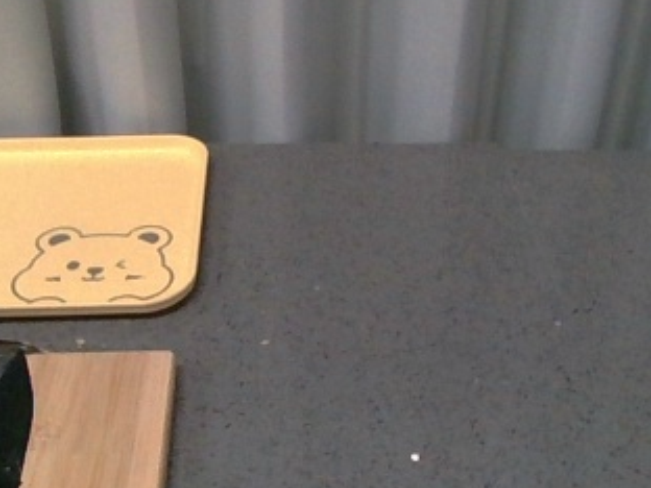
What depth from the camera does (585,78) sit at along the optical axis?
2.316ft

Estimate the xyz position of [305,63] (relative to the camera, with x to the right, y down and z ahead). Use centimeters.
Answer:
(-1.7, -15.6, 71.0)

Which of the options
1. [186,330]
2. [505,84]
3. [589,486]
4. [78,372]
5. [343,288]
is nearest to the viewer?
[589,486]

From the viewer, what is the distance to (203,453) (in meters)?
0.433

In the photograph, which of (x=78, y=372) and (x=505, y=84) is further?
(x=505, y=84)

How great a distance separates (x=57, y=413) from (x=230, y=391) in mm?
94

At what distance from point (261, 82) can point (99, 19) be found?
14.7 cm

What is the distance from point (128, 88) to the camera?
2.297ft

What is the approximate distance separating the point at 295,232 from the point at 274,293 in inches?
2.96

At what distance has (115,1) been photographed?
0.657 meters

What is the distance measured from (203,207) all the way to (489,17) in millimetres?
293

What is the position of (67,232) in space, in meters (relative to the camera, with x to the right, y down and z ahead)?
(-0.188, -0.009, 0.600)

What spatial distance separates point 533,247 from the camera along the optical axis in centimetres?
59.9

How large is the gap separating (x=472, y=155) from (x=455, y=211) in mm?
101

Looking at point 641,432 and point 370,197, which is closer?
point 641,432

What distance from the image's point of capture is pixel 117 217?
61.7cm

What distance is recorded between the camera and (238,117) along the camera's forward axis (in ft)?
2.444

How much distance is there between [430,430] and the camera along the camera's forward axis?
1.475 ft

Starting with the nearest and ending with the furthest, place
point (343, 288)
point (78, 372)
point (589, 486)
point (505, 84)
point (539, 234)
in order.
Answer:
point (589, 486) → point (78, 372) → point (343, 288) → point (539, 234) → point (505, 84)

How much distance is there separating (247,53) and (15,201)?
0.229 m

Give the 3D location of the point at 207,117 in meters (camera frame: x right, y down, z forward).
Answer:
(-0.109, -0.117, 0.757)

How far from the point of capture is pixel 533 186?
2.219ft

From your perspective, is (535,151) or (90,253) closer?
(90,253)
